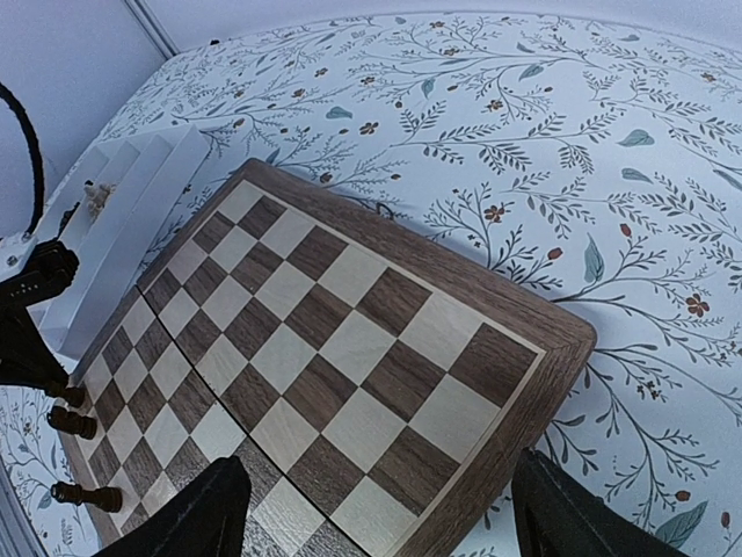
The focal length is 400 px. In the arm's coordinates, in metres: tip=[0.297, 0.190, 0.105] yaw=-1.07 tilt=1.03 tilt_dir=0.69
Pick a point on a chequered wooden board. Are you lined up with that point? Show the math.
Chequered wooden board: pixel (366, 391)
Where the gripper would land if lowered straight down: (428, 484)
Error right in the image ~ -0.028 m
Error up in the image ~ 0.045 m
Image right, in the arm's axes = (cos(yaw), sin(yaw)) = (cos(-1.07), sin(-1.07)) = (0.480, -0.877)
Image up, in the arm's axes = (-sin(yaw), cos(yaw)) = (0.877, 0.480)
Move = error right * image right + error up * image up = -0.028 * (0.480, -0.877) + 0.045 * (0.877, 0.480) = (0.026, 0.046) m
New position = tip + move = (0.297, 0.190) + (0.026, 0.046) = (0.323, 0.236) m
Distance to move = sqrt(0.026**2 + 0.046**2) = 0.053 m
Lined up (within 0.02 m)? 0.053 >= 0.02, so no
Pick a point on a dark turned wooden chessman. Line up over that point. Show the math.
Dark turned wooden chessman: pixel (67, 422)
Where the gripper would land if lowered straight down: (428, 484)
Error right in the image ~ -0.235 m
Error up in the image ~ 0.020 m
Image right, in the arm's axes = (cos(yaw), sin(yaw)) = (cos(-1.07), sin(-1.07)) = (0.480, -0.877)
Image up, in the arm's axes = (-sin(yaw), cos(yaw)) = (0.877, 0.480)
Move = error right * image right + error up * image up = -0.235 * (0.480, -0.877) + 0.020 * (0.877, 0.480) = (-0.095, 0.216) m
New position = tip + move = (0.297, 0.190) + (-0.095, 0.216) = (0.202, 0.406) m
Distance to move = sqrt((-0.095)**2 + 0.216**2) = 0.236 m
Already lined up (within 0.02 m)? 0.236 >= 0.02, so no
